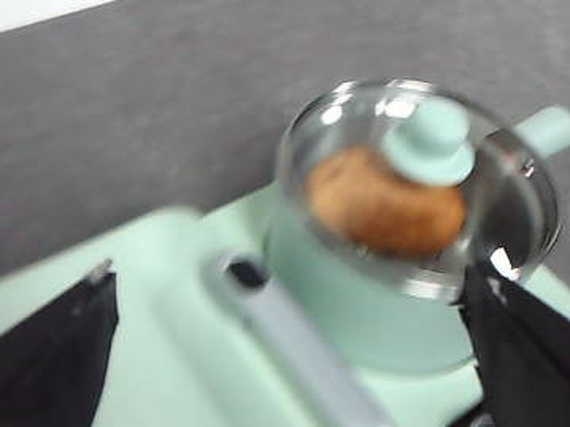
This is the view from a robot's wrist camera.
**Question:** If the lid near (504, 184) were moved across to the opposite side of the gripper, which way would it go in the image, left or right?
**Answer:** Left

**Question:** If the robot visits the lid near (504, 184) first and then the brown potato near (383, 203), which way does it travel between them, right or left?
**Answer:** Left

